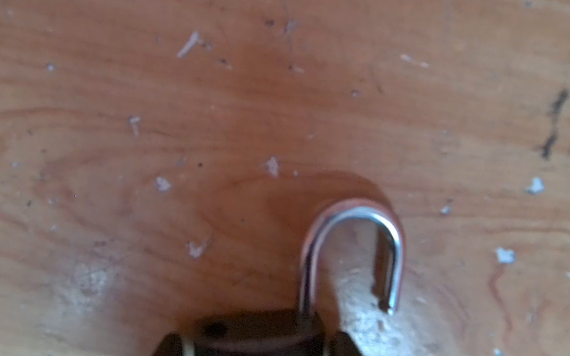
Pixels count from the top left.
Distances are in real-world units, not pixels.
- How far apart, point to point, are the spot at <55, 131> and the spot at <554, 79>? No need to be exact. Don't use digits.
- twelve centimetres
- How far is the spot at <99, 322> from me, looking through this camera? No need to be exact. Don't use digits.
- nine centimetres
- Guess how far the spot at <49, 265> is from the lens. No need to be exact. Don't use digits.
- nine centimetres
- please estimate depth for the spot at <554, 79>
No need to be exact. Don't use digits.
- nine centimetres
